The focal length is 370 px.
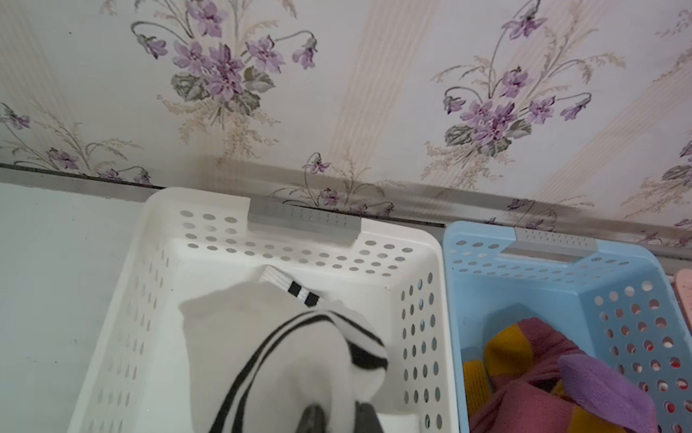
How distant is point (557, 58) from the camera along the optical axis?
0.25 metres

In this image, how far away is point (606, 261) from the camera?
329 mm

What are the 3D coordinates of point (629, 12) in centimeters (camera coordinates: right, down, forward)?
(17.2, -11.6, 22.4)

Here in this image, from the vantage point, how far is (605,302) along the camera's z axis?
1.191 feet

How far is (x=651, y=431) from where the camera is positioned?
0.752 ft

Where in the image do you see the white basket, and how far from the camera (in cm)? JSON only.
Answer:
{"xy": [192, 200], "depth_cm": 24.2}

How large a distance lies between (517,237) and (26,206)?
1.292 feet

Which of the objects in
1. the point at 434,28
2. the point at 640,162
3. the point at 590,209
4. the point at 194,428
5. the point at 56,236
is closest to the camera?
the point at 434,28

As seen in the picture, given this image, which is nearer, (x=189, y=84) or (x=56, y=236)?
(x=189, y=84)

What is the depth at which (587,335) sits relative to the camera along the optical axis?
1.216 ft

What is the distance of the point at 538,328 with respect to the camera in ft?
1.11

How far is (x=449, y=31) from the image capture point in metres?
0.23

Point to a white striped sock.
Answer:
(293, 362)

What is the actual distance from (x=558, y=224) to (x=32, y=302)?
504 millimetres

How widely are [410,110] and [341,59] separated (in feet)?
0.23

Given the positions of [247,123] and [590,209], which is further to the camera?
[590,209]

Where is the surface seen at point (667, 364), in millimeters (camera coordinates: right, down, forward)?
(264, 114, 306)

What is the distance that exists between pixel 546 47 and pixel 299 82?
0.17 meters

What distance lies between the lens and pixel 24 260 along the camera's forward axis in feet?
0.89
